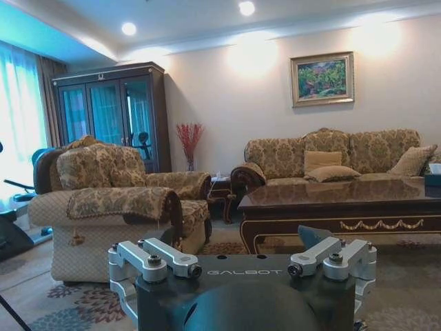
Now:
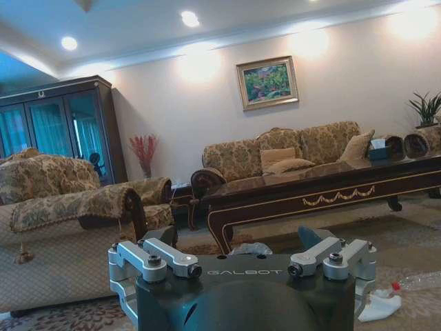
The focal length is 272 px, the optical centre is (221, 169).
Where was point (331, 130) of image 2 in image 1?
[386, 138]
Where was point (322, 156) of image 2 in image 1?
[371, 164]
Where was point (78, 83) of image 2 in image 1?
[134, 68]
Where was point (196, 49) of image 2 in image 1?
[250, 39]
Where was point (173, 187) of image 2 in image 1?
[212, 180]
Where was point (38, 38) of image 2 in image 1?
[101, 24]
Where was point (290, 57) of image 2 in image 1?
[351, 53]
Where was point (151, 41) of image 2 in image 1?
[206, 28]
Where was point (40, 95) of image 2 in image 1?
[99, 77]
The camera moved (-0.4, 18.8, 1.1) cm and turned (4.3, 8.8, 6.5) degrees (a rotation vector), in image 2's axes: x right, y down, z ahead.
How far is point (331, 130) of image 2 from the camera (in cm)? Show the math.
Match in image 1: (386, 138)
Lens distortion: small
Corrected for the turn = (386, 138) rotated by (-4.3, -8.8, -6.5) degrees = (329, 145)
Disparity in y = 145 - 130 = 15 px
Pixels from centre = 145 - 169 = -24 px
Depth = (focal length * move down - pixels from centre * move ahead) / disparity = (272 * 18.8 - (-24) * 1.1) / 15 = (5113.6 - (-26.4)) / 15 = 5140 / 15 = 342.7 cm
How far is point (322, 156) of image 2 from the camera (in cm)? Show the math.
Match in image 1: (371, 164)
Lens distortion: small
Corrected for the turn = (371, 164) rotated by (-4.3, -8.8, -6.5) degrees = (320, 171)
Disparity in y = 171 - 156 = 15 px
Pixels from centre = 171 - 169 = 2 px
Depth = (focal length * move down - pixels from centre * move ahead) / disparity = (272 * 18.8 - 2 * 1.1) / 15 = (5113.6 - 2.2) / 15 = 5111.4 / 15 = 340.8 cm
